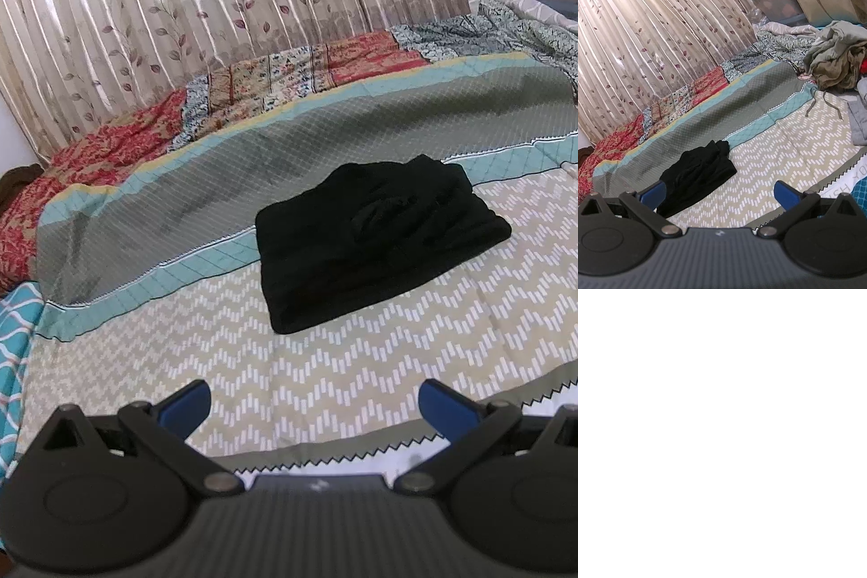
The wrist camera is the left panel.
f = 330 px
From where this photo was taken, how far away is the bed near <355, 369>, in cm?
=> roughly 29.4 centimeters
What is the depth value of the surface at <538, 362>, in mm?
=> roughly 211 millimeters
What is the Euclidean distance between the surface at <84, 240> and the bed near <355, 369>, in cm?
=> roughly 69.7 centimeters
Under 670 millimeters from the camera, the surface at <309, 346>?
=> yes
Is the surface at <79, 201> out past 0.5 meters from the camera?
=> yes
